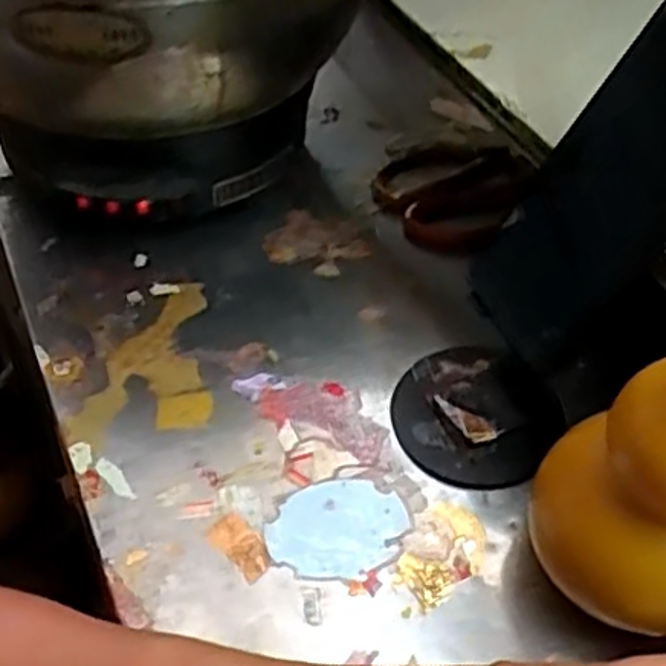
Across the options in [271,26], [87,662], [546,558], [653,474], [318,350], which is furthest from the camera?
[318,350]

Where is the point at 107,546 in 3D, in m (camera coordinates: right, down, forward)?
(-0.110, 0.104, 0.416)

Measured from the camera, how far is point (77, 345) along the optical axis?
1.678 ft

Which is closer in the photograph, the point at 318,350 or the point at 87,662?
the point at 87,662

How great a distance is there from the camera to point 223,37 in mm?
456

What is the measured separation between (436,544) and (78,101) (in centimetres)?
30.7

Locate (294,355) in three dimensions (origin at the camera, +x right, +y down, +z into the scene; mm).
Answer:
(-23, 13, 505)

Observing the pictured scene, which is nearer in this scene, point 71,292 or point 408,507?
point 408,507

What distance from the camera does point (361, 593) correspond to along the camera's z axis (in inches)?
16.01

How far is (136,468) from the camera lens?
0.451 metres

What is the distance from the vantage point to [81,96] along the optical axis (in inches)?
19.27

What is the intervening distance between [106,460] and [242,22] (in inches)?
9.16

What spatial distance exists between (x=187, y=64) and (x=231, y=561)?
25.4cm

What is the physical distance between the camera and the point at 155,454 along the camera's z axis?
1.500 ft

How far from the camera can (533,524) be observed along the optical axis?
40.7 centimetres

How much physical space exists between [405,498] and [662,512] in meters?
0.137

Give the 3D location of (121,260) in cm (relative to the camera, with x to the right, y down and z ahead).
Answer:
(-13.4, -4.5, 56.0)

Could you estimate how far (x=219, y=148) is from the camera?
53.3 centimetres

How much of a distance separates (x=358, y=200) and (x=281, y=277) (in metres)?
0.096

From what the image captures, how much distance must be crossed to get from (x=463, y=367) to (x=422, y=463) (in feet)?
0.215

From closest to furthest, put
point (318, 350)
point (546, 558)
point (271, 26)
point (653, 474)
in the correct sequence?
point (653, 474) → point (546, 558) → point (271, 26) → point (318, 350)

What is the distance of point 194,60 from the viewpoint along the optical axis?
464 millimetres
